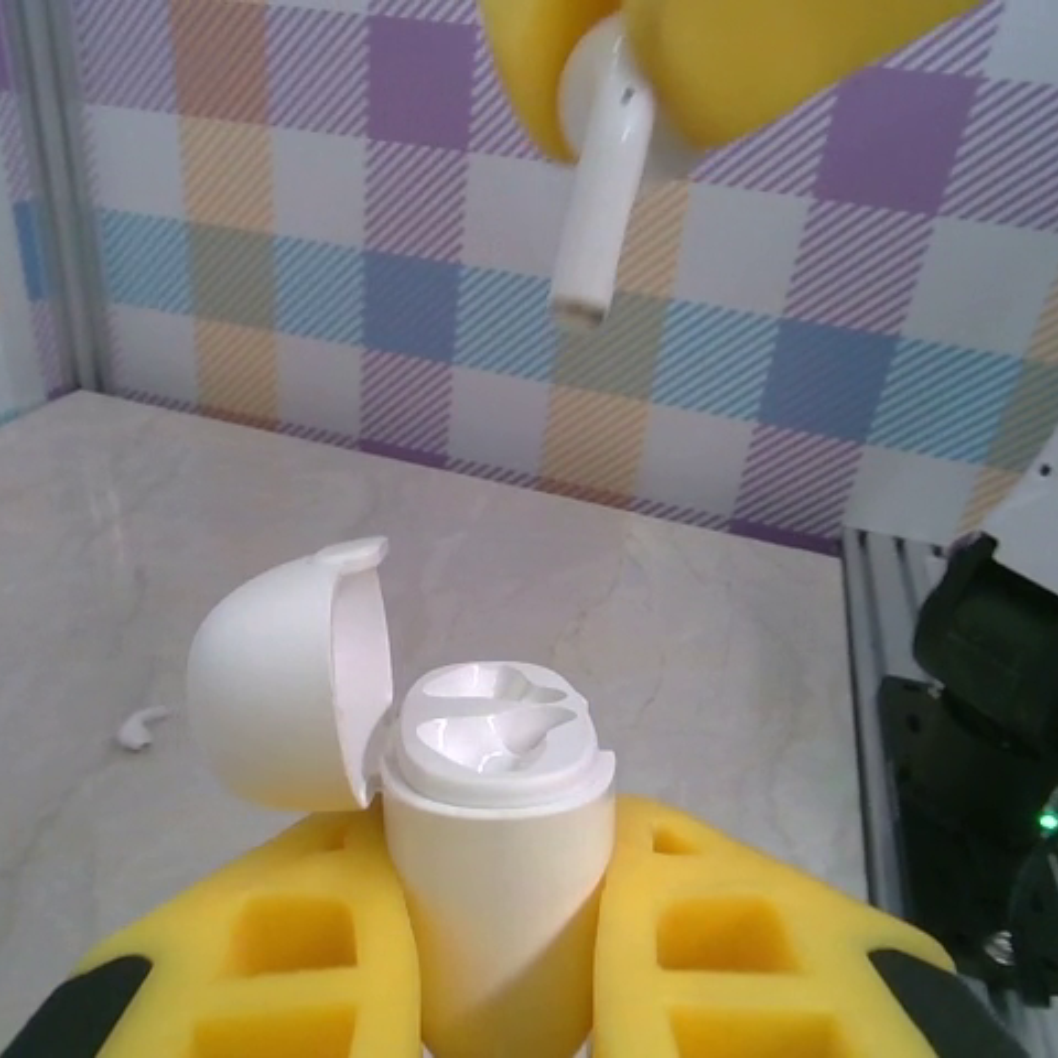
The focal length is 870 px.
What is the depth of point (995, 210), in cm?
59.7
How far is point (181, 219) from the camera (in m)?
0.781
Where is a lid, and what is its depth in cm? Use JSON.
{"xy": [287, 660], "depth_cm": 6.6}
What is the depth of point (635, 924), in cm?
6.4
